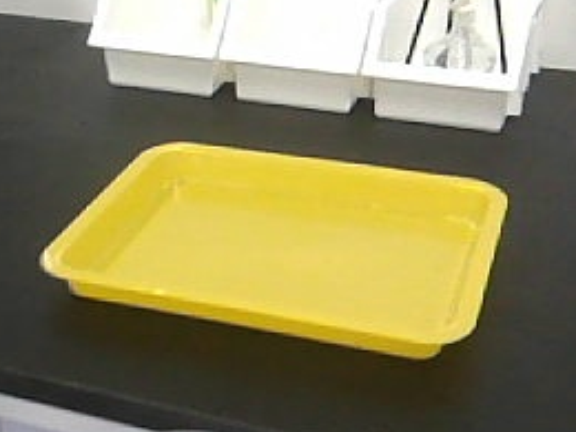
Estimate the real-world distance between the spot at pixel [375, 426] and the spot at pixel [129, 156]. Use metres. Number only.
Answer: 0.473
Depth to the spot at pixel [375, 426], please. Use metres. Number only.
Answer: 0.721
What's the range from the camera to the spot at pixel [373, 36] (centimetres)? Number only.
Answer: 115.2
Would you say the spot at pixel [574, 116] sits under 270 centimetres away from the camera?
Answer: Yes
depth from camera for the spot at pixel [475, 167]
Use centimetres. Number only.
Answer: 107.4
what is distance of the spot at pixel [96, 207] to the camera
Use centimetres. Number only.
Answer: 91.9
